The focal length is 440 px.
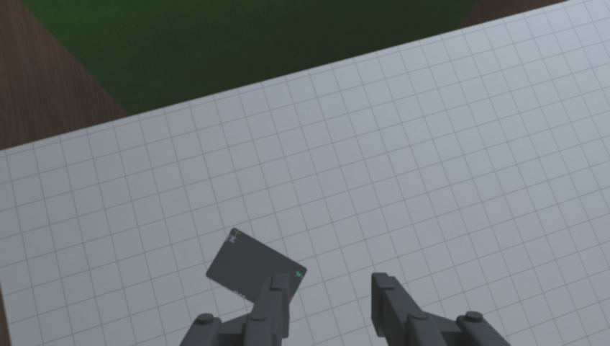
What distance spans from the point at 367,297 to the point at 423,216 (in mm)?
101

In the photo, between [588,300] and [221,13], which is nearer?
[588,300]

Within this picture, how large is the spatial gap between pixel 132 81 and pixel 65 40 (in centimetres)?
22.8

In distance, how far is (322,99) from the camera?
47.5cm

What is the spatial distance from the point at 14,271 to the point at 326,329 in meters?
0.303

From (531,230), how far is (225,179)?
1.064ft

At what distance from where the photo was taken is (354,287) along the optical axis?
437 mm

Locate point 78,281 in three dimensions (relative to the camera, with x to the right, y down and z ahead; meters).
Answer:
(-0.216, 0.103, 0.419)

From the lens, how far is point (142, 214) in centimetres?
43.6

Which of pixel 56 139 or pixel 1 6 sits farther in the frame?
pixel 1 6

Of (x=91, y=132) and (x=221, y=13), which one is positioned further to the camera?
(x=221, y=13)

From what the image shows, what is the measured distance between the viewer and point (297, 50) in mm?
1160

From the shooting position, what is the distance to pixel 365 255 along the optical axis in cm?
44.4

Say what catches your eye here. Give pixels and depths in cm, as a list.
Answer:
- card (251, 266): 43.3 cm

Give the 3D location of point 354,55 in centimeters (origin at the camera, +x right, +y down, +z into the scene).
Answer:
(14.6, -34.9, 130.4)

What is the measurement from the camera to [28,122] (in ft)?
4.563

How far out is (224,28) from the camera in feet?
3.110

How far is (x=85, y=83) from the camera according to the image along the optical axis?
4.694ft
